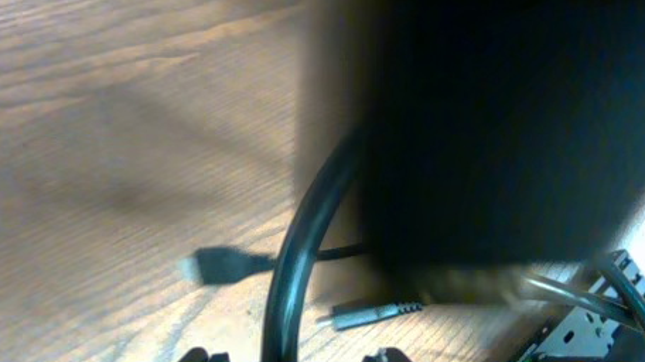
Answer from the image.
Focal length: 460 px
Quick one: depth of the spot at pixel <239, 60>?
approximately 42.6 centimetres
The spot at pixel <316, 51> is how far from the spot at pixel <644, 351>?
approximately 36.1 centimetres
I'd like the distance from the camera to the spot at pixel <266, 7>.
approximately 45.7 centimetres
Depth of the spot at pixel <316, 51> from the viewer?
approximately 46.2 centimetres
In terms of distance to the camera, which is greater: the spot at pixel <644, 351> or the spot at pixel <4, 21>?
the spot at pixel <4, 21>
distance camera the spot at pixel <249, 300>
approximately 35.5 centimetres
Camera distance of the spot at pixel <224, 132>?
approximately 39.6 centimetres
